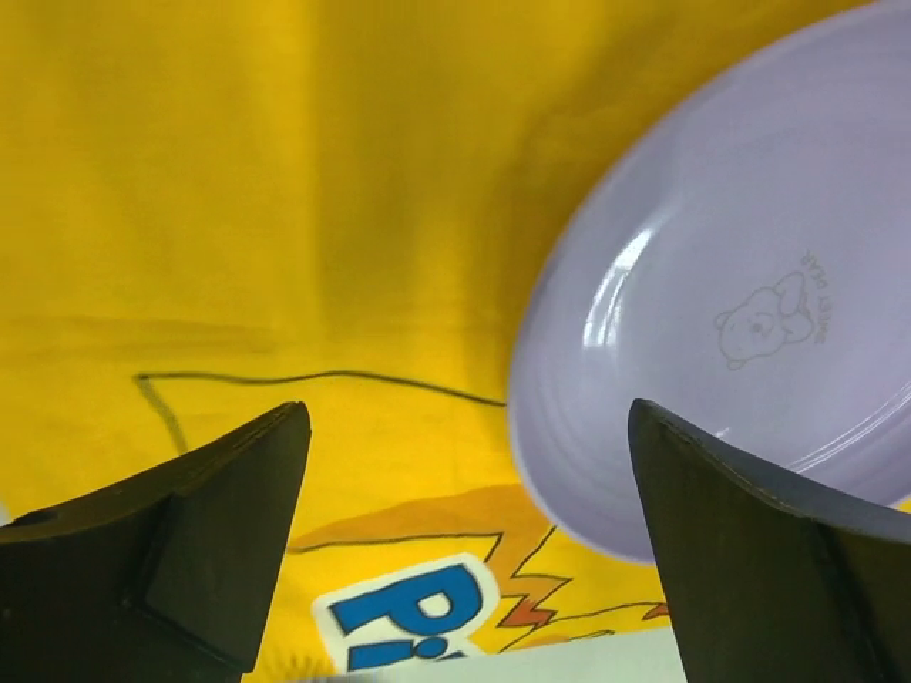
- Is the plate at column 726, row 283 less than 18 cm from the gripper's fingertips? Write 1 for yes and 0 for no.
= 1
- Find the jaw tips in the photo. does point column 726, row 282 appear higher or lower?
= higher
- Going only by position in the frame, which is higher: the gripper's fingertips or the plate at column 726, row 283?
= the plate at column 726, row 283
